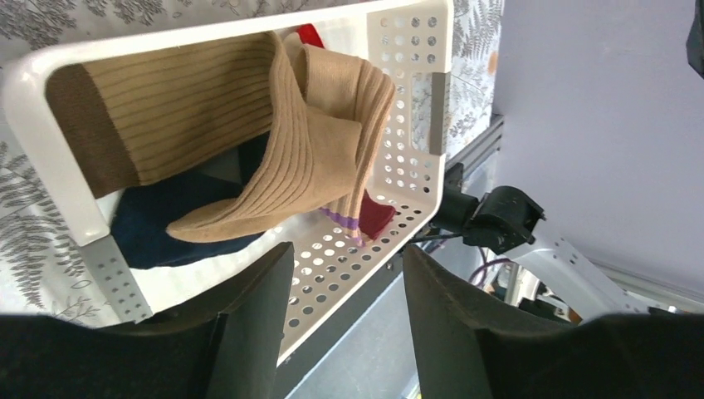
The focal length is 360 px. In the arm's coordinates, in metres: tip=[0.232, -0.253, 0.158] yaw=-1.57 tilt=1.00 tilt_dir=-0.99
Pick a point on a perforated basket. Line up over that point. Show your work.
Perforated basket: at (404, 37)
Going straight down, the gripper lands at: (248, 208)
Error right in the image ≈ 0.203 m
Error up in the image ≈ 0.089 m
Image right, in the arm's axes = (cos(yaw), sin(yaw)) = (cos(-1.57), sin(-1.57)) = (0.001, -1.000)
Image up, in the arm's axes = (-sin(yaw), cos(yaw)) = (1.000, 0.001)
Move = error right · image right + error up · image up = 0.203 · (0.001, -1.000) + 0.089 · (1.000, 0.001) = (0.089, -0.203) m
Goal = tip + move = (0.232, -0.253) + (0.089, -0.203) = (0.321, -0.456) m
Length of the move = √(0.089² + (-0.203)²) = 0.222 m
Already lined up (within 0.02 m)? 0.222 ≥ 0.02, so no
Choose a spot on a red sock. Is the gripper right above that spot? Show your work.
Red sock: at (377, 214)
Going straight down, the gripper lands at: (248, 208)
Error right in the image ≈ 0.166 m
Error up in the image ≈ -0.070 m
Image right, in the arm's axes = (cos(yaw), sin(yaw)) = (cos(-1.57), sin(-1.57)) = (0.001, -1.000)
Image up, in the arm's axes = (-sin(yaw), cos(yaw)) = (1.000, 0.001)
Move = error right · image right + error up · image up = 0.166 · (0.001, -1.000) + (-0.070) · (1.000, 0.001) = (-0.070, -0.166) m
Goal = tip + move = (0.232, -0.253) + (-0.070, -0.166) = (0.162, -0.419) m
Length of the move = √((-0.070)² + (-0.166)²) = 0.180 m
Lined up (within 0.02 m)? 0.180 ≥ 0.02, so no
